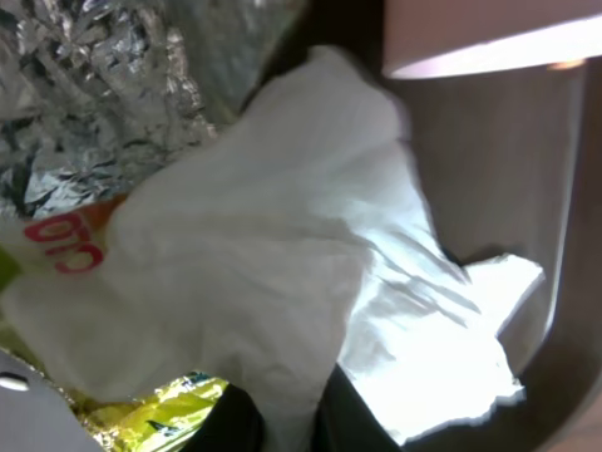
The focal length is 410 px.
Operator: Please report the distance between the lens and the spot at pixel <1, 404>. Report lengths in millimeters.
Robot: approx. 88 millimeters
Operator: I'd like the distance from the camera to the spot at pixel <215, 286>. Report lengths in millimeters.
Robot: approx. 91 millimeters
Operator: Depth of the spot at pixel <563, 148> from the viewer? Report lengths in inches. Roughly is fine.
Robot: approx. 4 inches
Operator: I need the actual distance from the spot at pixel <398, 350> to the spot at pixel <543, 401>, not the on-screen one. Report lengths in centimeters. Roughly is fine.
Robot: approx. 6 centimeters
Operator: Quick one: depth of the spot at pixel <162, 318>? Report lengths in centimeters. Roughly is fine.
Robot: approx. 9 centimeters
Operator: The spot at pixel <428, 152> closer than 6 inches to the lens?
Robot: yes
